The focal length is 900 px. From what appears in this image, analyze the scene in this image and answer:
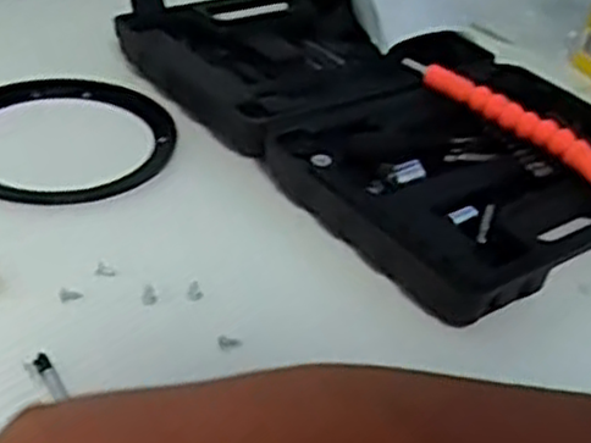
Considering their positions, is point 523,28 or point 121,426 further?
point 523,28

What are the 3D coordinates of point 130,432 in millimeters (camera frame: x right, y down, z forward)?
(-45, 58, 244)

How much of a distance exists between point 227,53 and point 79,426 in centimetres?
42.0

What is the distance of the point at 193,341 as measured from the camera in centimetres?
40.4

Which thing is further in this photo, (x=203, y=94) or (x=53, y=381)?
(x=203, y=94)

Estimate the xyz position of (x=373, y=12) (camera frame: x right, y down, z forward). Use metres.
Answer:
(0.057, -0.153, 0.664)

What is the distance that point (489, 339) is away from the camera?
0.444 m

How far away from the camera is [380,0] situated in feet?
2.187

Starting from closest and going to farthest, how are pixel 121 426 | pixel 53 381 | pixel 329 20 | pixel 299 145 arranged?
pixel 121 426 < pixel 53 381 < pixel 299 145 < pixel 329 20

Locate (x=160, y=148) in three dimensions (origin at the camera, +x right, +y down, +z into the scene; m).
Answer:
(-0.078, -0.042, 0.527)

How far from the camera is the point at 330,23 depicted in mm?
706

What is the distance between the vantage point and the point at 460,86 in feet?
1.807

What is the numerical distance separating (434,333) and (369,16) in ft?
1.003

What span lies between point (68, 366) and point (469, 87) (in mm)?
297

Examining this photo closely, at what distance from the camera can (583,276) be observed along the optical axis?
2.726ft

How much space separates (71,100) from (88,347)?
0.229m

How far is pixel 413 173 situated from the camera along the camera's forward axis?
0.508m

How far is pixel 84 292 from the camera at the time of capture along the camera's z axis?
0.426 m

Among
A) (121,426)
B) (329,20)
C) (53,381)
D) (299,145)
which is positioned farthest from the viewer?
(329,20)

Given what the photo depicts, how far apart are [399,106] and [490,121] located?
0.055 meters

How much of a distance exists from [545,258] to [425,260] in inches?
2.37

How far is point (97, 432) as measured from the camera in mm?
246

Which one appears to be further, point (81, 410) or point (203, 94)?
point (203, 94)
